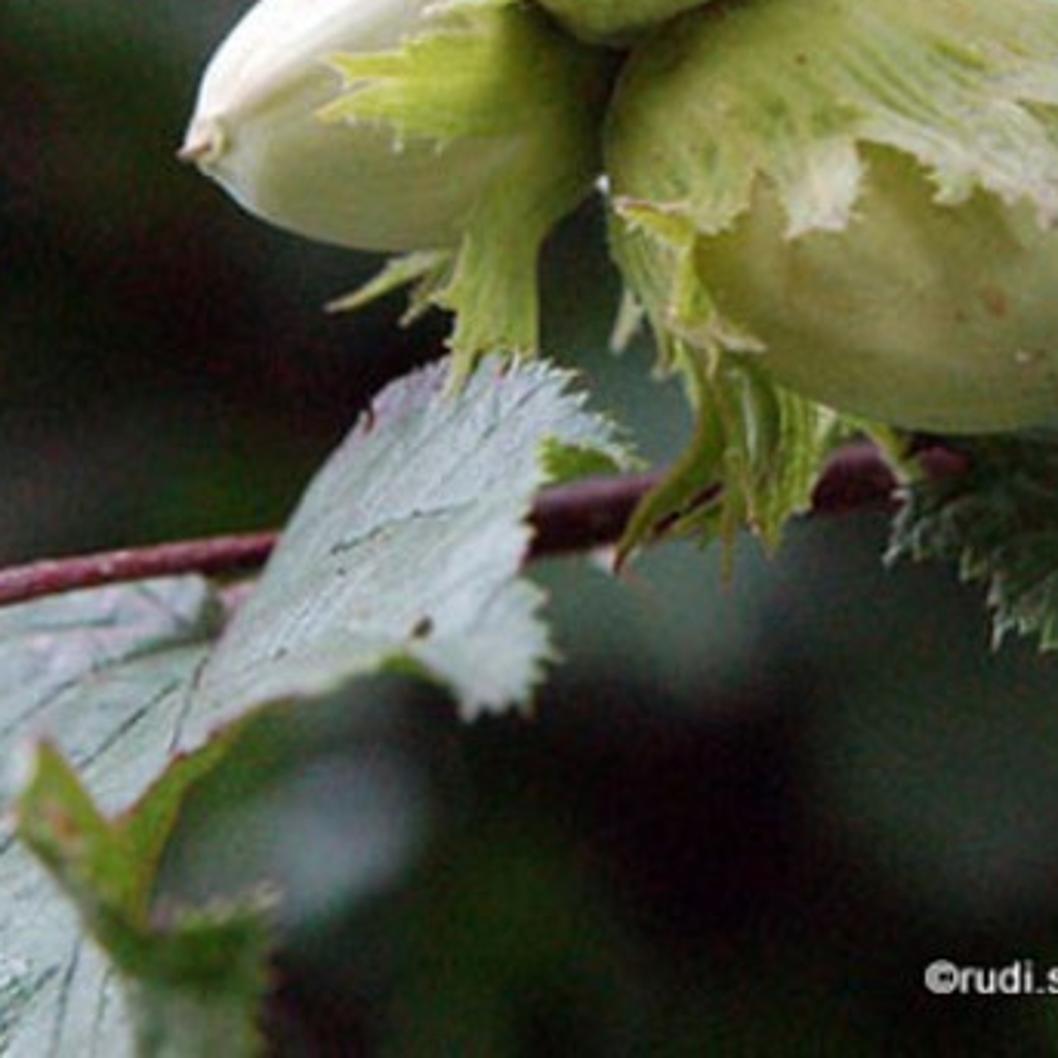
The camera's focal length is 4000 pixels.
From the camera's point of view, is the thin twig near <251, 550> or the white-green hazelnut near <889, 189> farther away? Tell me briefly.
The thin twig is deeper.
From the camera's point of view, is the point at <603, 504> or the point at <883, 309> farther away? Tell me briefly.
The point at <603, 504> is deeper.
I need to know if the point at <744, 232> is closer than 3 inches to the camera.
Nope
the camera and the serrated green leaf near <408, 550> less than 10 inches apart?
Yep
At what distance from the camera does the point at <535, 38> appear? Tell me briefly.
7.1 inches or so.
Now find how far the serrated green leaf near <408, 550> is from the point at <744, 232>. Tell me briefly.
Looks like 0.8 inches.
how far is the white-green hazelnut near <889, 189> from the thin twig near <251, 550> in real life
Tell me briefly.
Somewhere around 1.8 inches.
